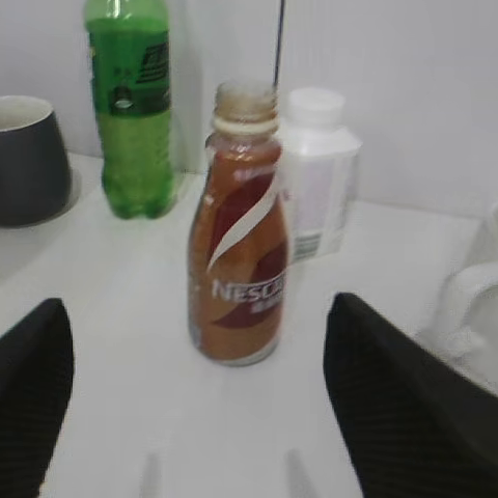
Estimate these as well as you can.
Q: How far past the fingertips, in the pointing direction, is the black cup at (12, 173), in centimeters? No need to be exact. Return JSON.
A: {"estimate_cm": 31}
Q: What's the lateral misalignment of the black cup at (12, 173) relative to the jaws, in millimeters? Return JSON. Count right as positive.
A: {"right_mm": -151}
